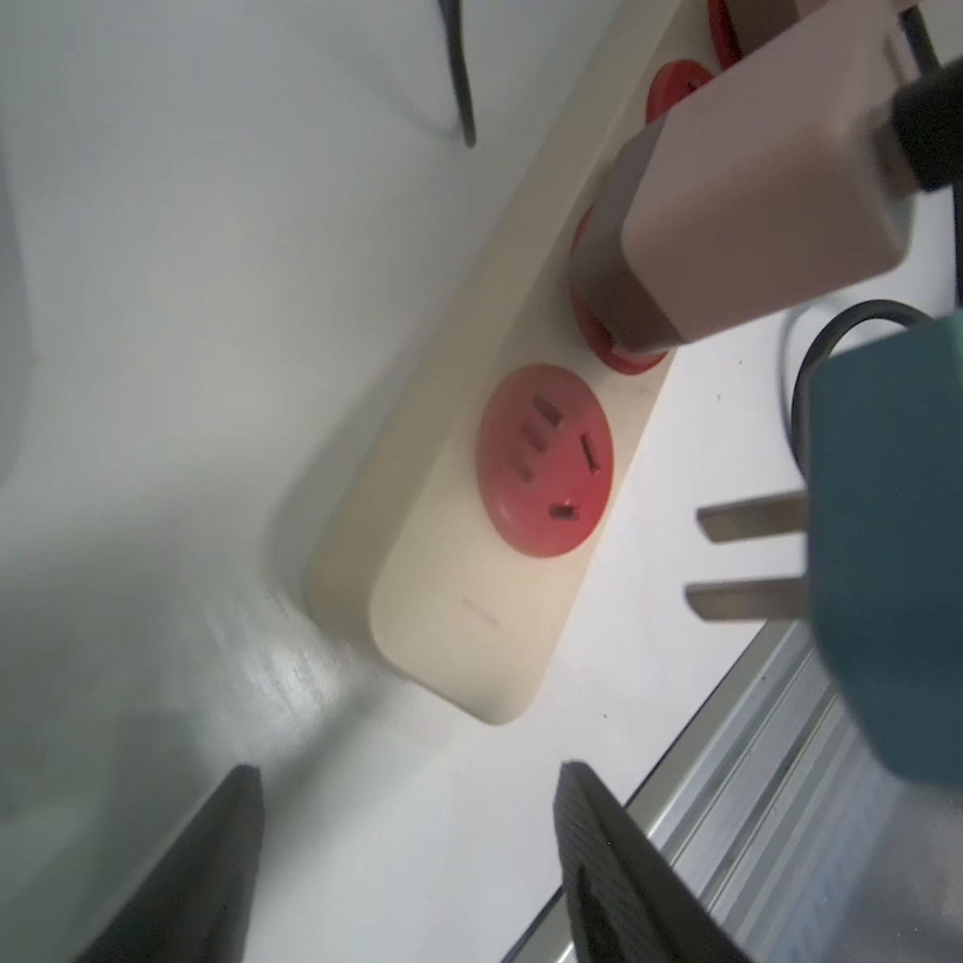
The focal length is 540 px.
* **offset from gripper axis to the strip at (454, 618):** 9 mm to the right, then 21 mm up
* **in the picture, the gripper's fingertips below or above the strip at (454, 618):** below
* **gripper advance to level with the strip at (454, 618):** 17 mm
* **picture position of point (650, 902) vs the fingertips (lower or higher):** lower
